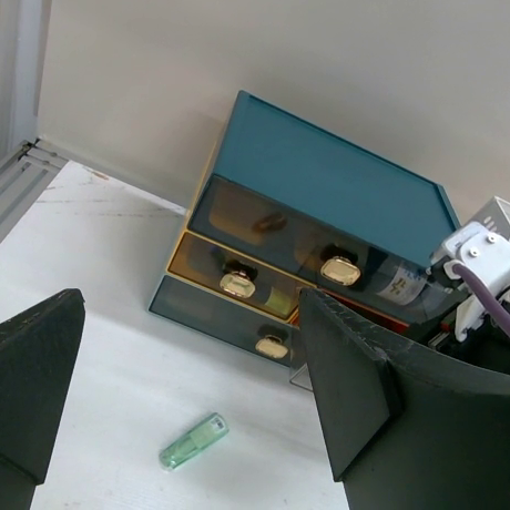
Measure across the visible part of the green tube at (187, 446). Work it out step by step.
True span ≈ 8.4 cm
Edges: (162, 465), (224, 420)
Span in pixels = √((224 - 162)² + (465 - 420)²) = 77 px
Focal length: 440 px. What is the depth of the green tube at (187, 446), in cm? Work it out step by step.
Distance from the camera = focal length × true span / span in pixels = 440 × 8.4 / 77 = 48.0 cm
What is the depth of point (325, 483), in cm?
49.5
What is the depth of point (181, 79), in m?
0.648
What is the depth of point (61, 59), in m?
0.664
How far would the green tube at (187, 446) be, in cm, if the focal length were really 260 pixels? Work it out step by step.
Distance from the camera = focal length × true span / span in pixels = 260 × 8.4 / 77 = 28.4 cm
